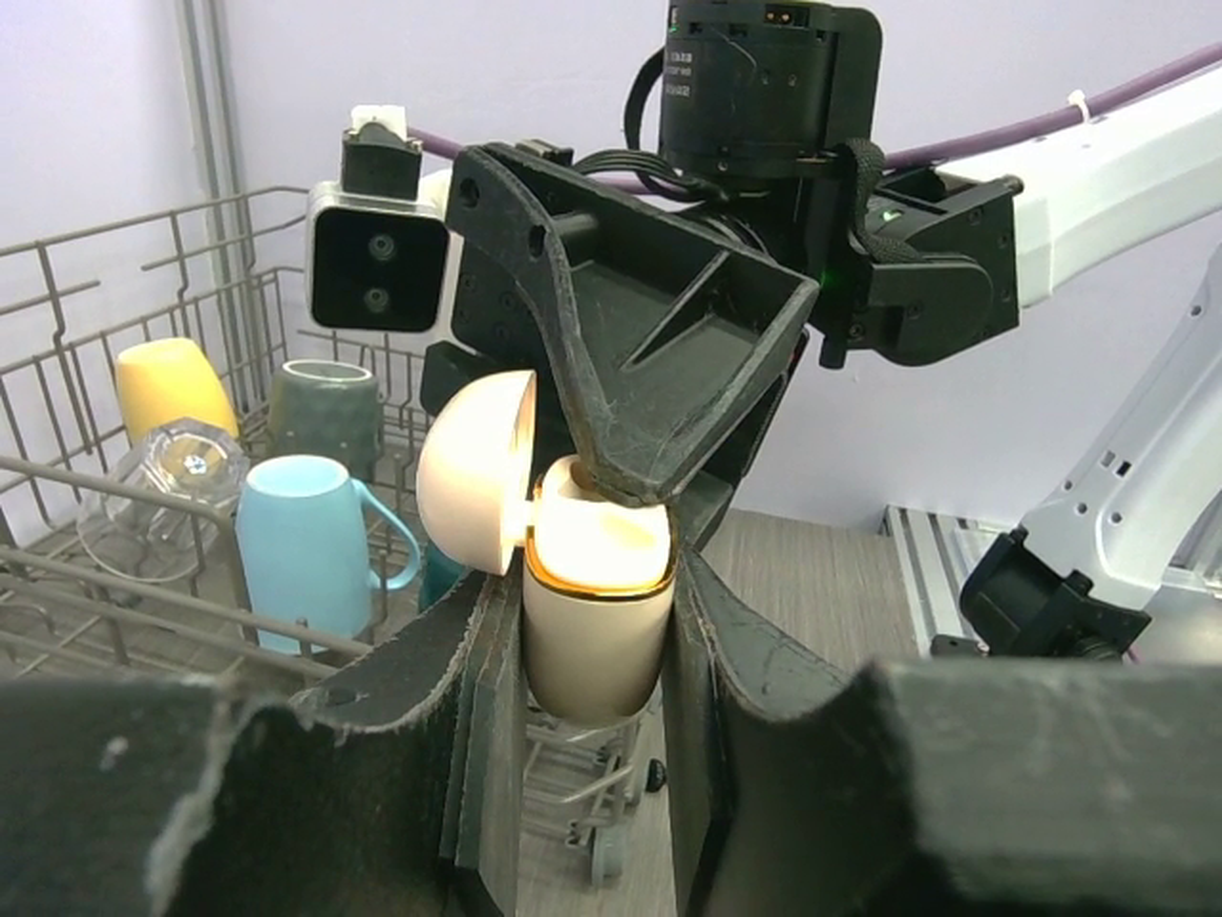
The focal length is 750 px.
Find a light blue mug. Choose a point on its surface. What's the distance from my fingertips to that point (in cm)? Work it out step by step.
Where the fingertips would meet: pixel (596, 555), depth ~ 14.9 cm
Light blue mug: pixel (302, 543), depth ~ 43.3 cm
Ahead = object depth - fingertip depth = 43.3 - 14.9 = 28.4 cm
Right of the fingertips ~ -17.6 cm
Down from the fingertips ~ 2.8 cm
Straight-line distance = sqrt(ahead**2 + right**2 + down**2) = sqrt(28.4**2 + (-17.6)**2 + 2.8**2) = 33.5 cm
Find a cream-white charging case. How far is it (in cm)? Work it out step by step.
Location: (600, 554)
Edges: (461, 392), (654, 686)
Span in pixels = sqrt((654 - 461)**2 + (686 - 392)**2) = 352 px
Real span ~ 5.4 cm
Distance = focal length * real span / span in pixels = 750 * 5.4 / 352 = 11.5 cm
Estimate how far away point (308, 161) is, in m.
0.741
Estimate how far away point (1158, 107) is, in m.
0.296
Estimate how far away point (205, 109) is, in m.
0.710
